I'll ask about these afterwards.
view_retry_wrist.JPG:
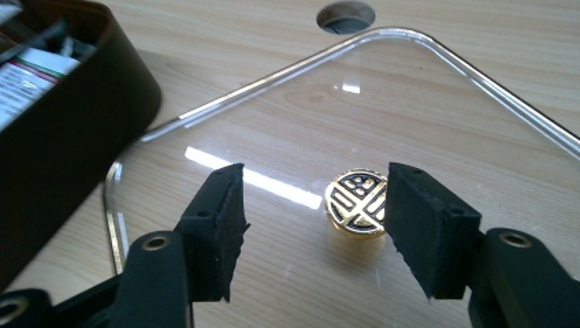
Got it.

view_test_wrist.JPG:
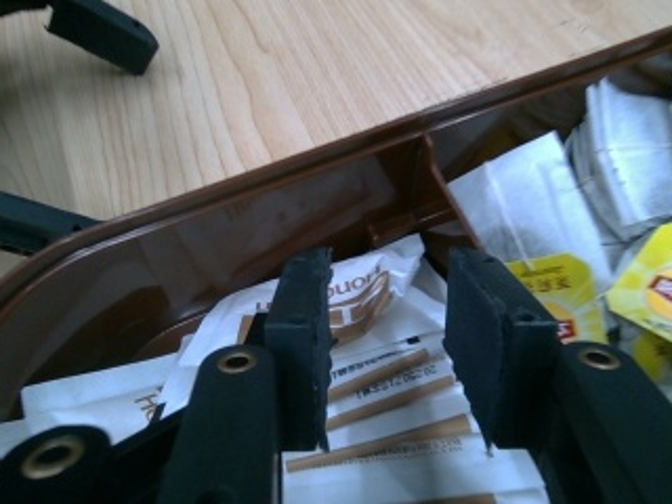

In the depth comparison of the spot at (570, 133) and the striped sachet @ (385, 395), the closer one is the striped sachet @ (385, 395).
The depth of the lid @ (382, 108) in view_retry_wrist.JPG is 19.6 cm.
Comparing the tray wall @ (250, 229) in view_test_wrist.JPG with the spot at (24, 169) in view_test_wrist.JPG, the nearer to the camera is the tray wall @ (250, 229) in view_test_wrist.JPG.
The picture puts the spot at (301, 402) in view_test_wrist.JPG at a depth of 7.1 cm.
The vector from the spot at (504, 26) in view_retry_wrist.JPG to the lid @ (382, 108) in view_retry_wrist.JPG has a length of 12.4 cm.
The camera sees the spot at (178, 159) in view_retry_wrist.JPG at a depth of 19.6 cm.
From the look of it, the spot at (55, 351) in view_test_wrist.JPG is 11.9 cm from the camera.
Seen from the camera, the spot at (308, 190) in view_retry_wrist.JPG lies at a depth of 17.2 cm.
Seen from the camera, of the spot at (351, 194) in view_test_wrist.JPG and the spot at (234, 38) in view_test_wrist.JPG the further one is the spot at (234, 38) in view_test_wrist.JPG.
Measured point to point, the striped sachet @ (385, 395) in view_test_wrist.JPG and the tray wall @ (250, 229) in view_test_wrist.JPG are 5.5 cm apart.
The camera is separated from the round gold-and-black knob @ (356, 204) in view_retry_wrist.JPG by 14.1 cm.
